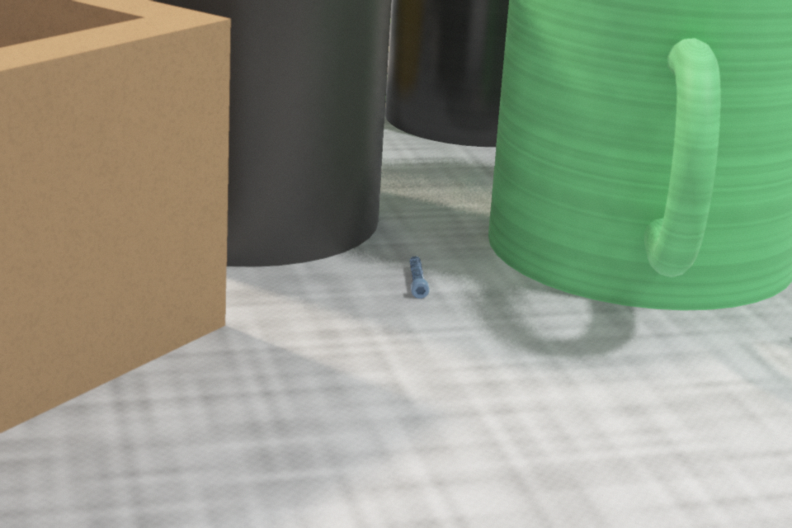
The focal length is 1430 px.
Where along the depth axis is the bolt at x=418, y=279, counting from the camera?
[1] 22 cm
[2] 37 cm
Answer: 2
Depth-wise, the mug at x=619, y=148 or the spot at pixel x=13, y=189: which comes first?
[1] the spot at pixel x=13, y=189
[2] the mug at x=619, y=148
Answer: 1
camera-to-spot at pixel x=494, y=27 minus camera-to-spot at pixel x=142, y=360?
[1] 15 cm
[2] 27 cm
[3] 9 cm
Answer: 1
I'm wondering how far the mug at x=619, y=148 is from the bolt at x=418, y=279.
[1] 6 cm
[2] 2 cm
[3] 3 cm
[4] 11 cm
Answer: 1
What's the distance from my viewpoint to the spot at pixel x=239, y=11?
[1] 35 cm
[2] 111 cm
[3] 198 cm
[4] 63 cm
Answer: 1
